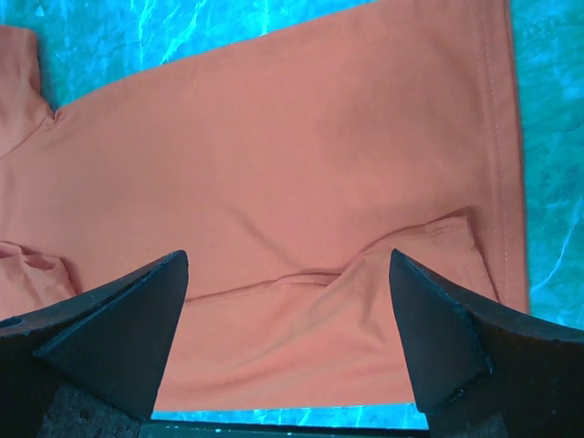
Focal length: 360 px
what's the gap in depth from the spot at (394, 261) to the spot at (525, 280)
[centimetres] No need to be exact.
10

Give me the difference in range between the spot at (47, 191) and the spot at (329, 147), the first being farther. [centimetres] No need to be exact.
9

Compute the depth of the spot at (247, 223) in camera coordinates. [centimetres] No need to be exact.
30

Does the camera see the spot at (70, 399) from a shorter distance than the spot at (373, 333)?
yes

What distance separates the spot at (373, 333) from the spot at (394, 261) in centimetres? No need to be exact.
17

